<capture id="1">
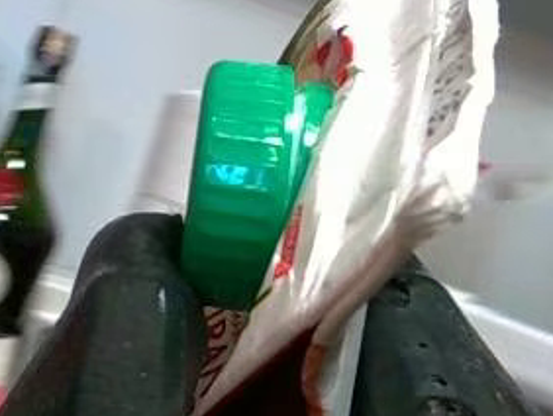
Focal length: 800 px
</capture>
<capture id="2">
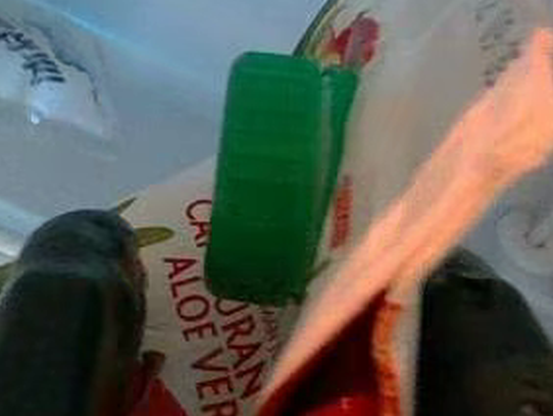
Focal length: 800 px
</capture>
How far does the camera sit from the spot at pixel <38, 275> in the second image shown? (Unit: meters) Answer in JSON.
{"answer_m": 0.072}
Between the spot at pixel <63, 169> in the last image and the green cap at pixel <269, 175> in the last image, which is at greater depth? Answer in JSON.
{"answer": "spot at pixel <63, 169> in the last image"}
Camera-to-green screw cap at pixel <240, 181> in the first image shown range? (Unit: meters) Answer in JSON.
{"answer_m": 0.077}
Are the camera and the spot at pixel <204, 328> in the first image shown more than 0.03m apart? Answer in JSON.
{"answer": true}
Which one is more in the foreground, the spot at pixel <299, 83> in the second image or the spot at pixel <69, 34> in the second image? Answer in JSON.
{"answer": "spot at pixel <299, 83> in the second image"}
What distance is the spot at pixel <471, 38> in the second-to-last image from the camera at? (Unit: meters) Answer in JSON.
{"answer_m": 0.069}
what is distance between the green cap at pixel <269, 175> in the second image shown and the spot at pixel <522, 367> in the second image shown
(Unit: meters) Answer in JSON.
{"answer_m": 0.032}
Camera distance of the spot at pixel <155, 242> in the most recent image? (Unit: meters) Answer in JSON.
{"answer_m": 0.100}
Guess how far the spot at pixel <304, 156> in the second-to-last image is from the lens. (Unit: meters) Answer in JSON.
{"answer_m": 0.078}
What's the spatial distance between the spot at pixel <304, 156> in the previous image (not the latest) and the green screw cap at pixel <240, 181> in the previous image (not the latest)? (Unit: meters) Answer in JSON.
{"answer_m": 0.007}
